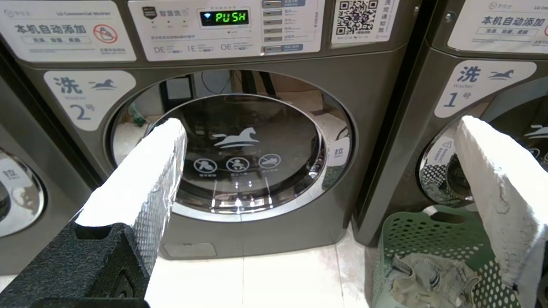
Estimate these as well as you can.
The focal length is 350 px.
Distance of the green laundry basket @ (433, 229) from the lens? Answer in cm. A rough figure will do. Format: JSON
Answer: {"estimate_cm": 108}
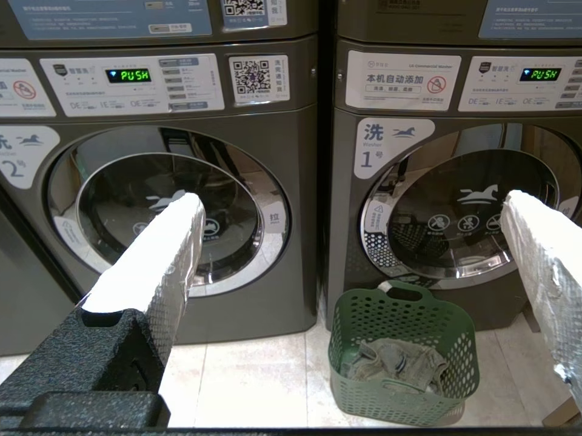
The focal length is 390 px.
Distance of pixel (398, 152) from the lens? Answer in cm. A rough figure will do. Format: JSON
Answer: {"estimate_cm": 80}
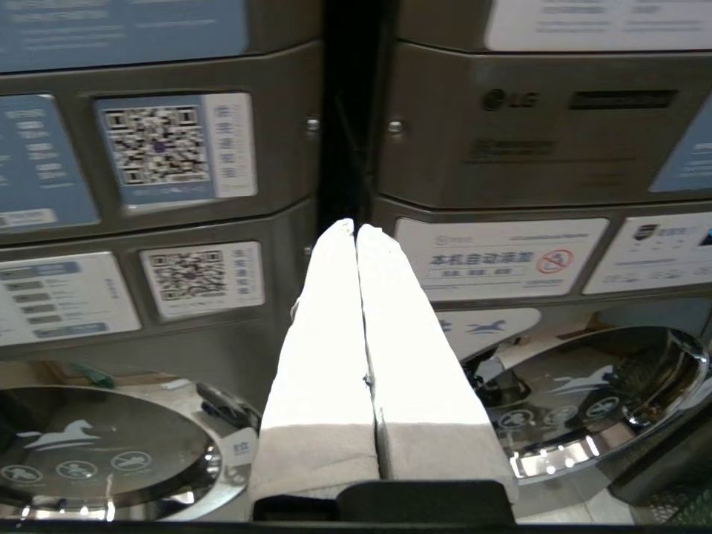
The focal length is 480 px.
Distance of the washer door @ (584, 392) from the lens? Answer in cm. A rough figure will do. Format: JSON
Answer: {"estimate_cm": 77}
